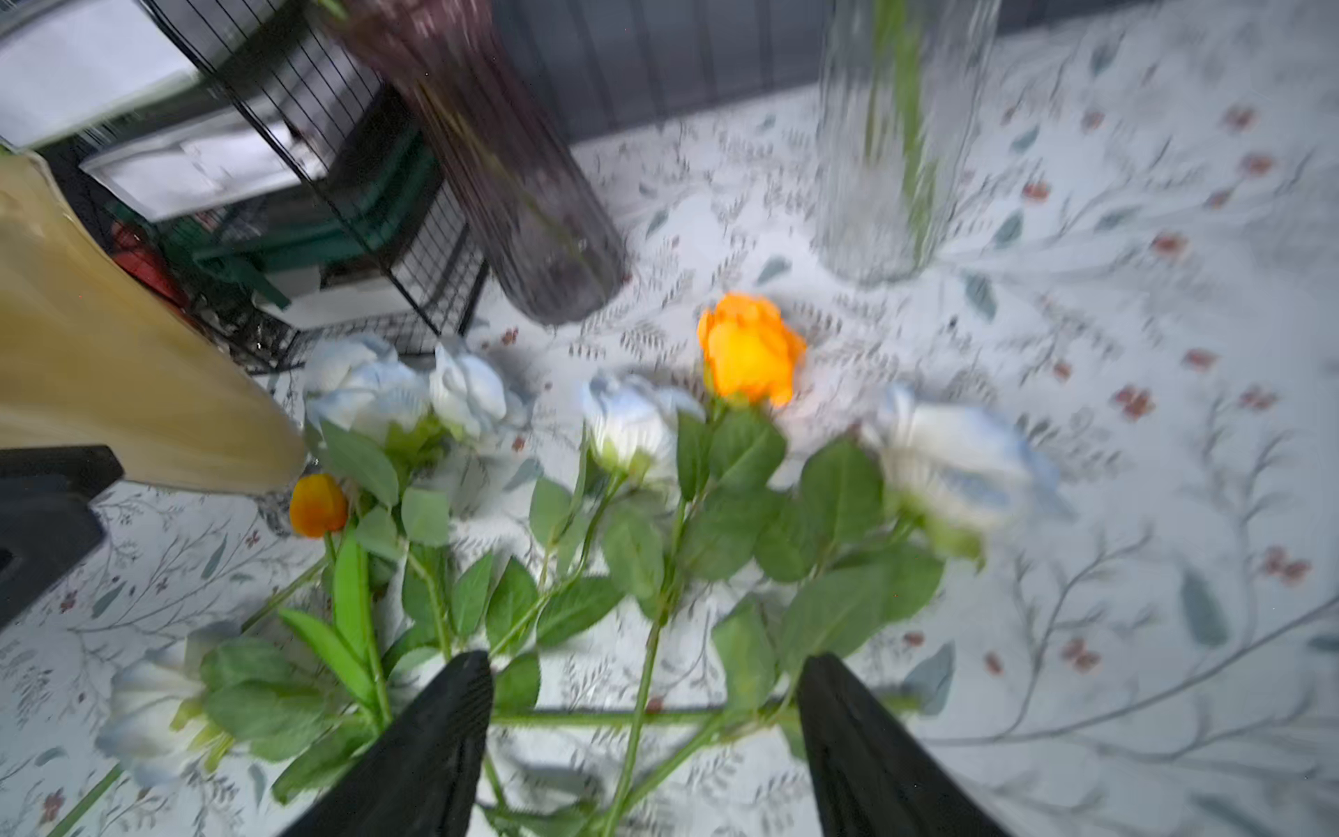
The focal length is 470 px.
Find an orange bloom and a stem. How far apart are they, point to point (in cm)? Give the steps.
Orange bloom: at (750, 347), depth ≈ 25.3 cm
Stem: at (653, 640), depth ≈ 22.7 cm
Offset across the image ≈ 14.6 cm
Depth offset = 25.3 - 22.7 = 2.6 cm
Total distance = √(offset across the image² + depth offset²) = √(14.6² + 2.6²) = 14.8 cm
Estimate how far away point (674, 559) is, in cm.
24.7
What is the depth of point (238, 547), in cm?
37.1
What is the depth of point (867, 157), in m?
0.25
